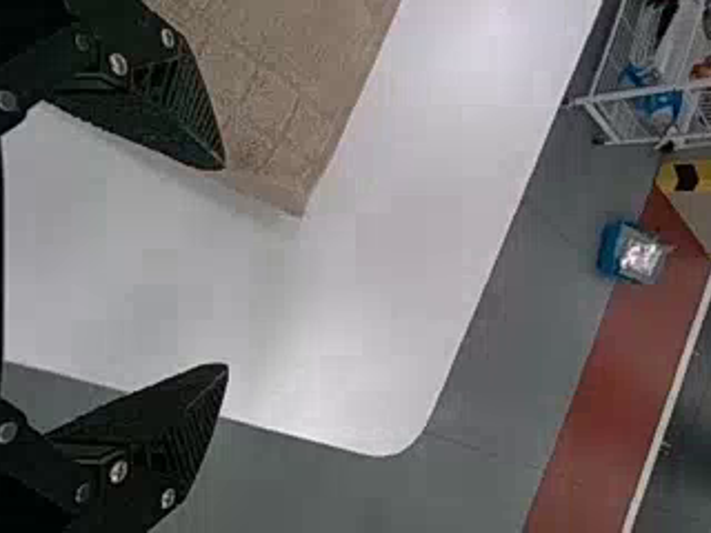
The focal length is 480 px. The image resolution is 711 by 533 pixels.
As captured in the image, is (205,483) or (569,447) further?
(569,447)

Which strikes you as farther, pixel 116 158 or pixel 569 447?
pixel 569 447

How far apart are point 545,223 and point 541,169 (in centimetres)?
18.7

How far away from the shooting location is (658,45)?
5.437 ft

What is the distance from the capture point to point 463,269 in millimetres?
365

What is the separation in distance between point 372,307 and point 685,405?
9.434 ft

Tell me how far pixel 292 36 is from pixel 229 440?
3.500 ft

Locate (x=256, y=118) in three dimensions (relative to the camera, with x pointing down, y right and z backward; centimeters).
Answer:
(-8.0, -5.3, -26.8)

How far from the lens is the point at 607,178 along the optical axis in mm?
1799

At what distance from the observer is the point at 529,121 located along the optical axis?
0.384 m

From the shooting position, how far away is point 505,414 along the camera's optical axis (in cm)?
165.3

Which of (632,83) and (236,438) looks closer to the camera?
(236,438)

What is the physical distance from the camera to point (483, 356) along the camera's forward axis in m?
1.555

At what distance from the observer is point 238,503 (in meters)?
1.191

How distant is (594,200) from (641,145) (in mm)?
389

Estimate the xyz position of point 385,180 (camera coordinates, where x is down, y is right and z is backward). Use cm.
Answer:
(-5.7, 2.1, -32.2)

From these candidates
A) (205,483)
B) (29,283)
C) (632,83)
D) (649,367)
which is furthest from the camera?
(649,367)

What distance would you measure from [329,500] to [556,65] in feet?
4.115

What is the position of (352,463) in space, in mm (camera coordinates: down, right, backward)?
(545, -6, -1343)

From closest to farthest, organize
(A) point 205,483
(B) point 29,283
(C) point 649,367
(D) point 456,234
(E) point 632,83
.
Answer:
1. (B) point 29,283
2. (D) point 456,234
3. (A) point 205,483
4. (E) point 632,83
5. (C) point 649,367

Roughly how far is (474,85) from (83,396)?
0.997 metres

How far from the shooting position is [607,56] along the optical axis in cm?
162.2

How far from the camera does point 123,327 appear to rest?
25.5 centimetres
